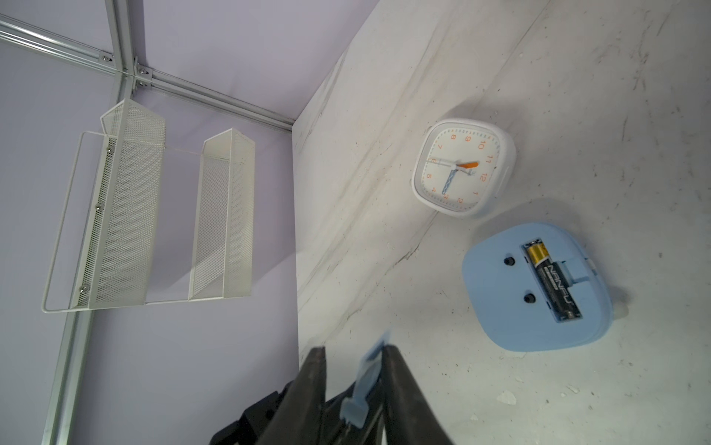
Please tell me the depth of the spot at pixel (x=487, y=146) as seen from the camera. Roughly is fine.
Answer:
Approximately 0.25 m.
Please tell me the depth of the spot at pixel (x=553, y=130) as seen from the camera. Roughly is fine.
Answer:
Approximately 0.23 m.
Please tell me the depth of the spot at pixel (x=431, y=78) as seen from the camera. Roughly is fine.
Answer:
Approximately 0.34 m.
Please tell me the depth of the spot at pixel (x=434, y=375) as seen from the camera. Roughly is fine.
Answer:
Approximately 0.30 m.
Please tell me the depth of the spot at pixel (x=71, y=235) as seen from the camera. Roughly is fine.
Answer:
Approximately 0.45 m.
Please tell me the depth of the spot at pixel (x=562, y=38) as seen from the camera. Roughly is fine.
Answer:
Approximately 0.23 m.
